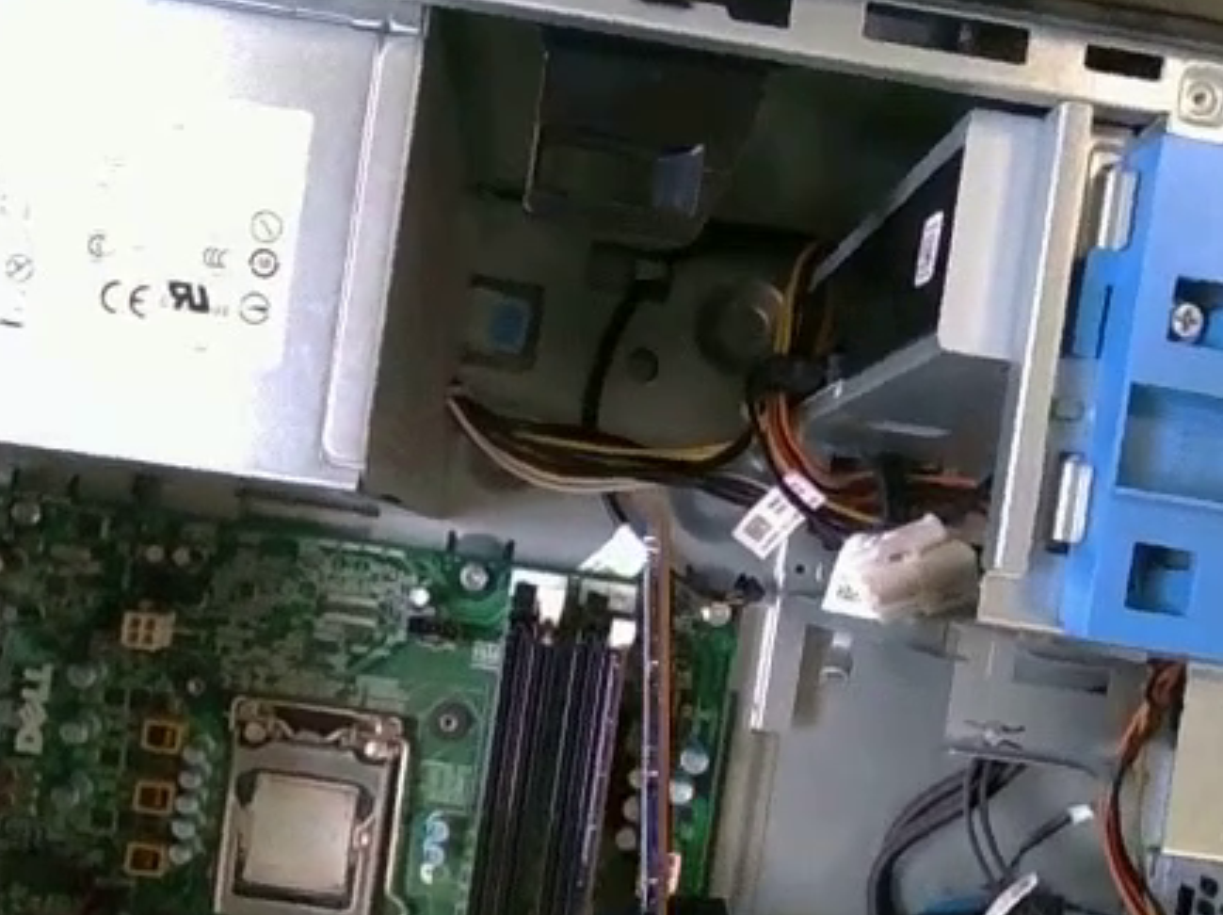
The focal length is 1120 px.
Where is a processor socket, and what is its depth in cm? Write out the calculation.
Location: (314, 809)
Edges: (225, 815), (396, 832)
Apparent size = √((396 - 225)² + (832 - 815)²) = 172 px
Physical size ≈ 5.0 cm
Distance from the camera = focal length · physical size / apparent size = 1120 · 5.0 / 172 = 32.6 cm
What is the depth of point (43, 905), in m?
0.330
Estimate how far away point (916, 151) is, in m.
0.225
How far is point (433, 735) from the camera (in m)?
0.331
